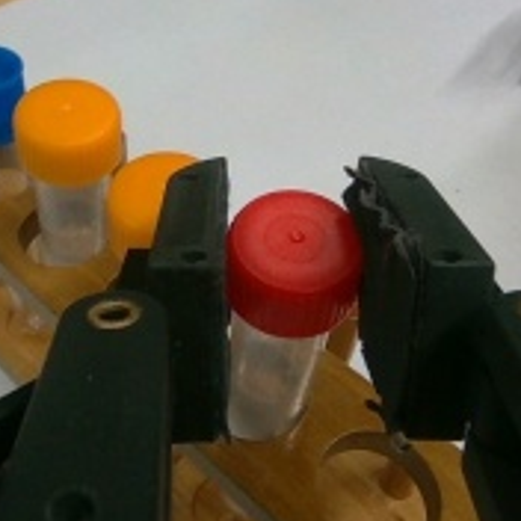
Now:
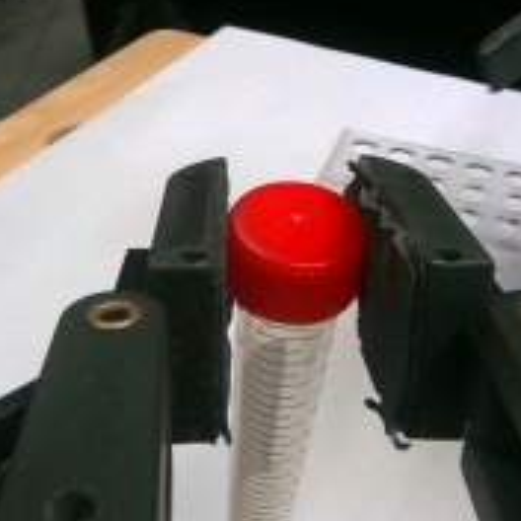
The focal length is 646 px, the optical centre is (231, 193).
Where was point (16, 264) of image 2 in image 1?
[185, 17]
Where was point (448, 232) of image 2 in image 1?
on the gripper
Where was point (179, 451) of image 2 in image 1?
hidden
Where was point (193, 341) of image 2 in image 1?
on the gripper
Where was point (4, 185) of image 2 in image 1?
out of view
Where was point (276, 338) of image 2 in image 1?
moved
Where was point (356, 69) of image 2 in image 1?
out of view
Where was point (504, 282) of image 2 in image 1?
out of view
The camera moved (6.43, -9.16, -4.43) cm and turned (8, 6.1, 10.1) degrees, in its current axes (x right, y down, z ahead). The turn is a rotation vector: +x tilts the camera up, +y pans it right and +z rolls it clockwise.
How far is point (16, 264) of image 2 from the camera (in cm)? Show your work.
Same point in image 1: (185, 17)
Lens distortion: small
With the camera's turn undone = (185, 17) rotated by (-8, -6.1, -10.1) degrees = (95, 125)
Parallax in y = 125 - 264 = -139 px
Pixels from centre = 125 - 193 = -68 px
Depth = (focal length * move down - pixels from centre * move ahead) / parallax = (646 * (-9.16) - (-68) * (-4.43)) / (-139) = (-5917.36 - 301.24) / (-139) = -6218.6 / (-139) = 44.7 cm
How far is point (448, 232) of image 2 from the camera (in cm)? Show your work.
Same point in image 1: it moves with the camera, so can't triangulate
Depth: about 7.9 cm
